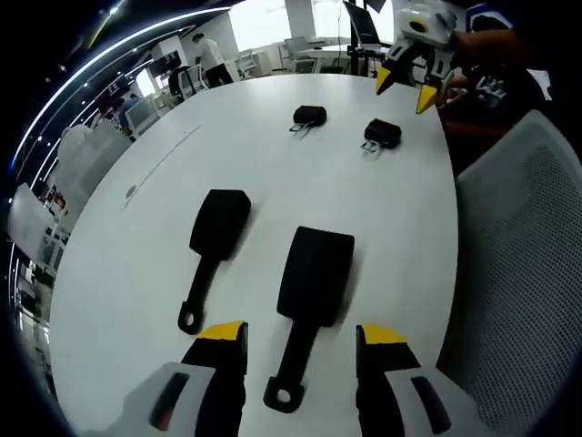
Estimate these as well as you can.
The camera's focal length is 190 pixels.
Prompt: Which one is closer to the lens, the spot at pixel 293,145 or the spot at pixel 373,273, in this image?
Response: The spot at pixel 373,273.

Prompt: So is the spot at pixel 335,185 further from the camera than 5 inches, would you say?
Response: yep

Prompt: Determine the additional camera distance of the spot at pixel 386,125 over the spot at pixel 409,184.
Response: Around 1.5 inches deeper.

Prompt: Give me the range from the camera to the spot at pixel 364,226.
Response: I'd say 7.0 inches.

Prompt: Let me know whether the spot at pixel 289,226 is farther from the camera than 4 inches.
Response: yep

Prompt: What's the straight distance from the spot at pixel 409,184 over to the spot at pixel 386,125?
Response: My estimate is 4.3 inches.

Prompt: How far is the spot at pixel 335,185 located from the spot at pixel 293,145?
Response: They're about 4.0 inches apart.

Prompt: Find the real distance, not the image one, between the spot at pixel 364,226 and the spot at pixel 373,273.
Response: approx 1.9 inches

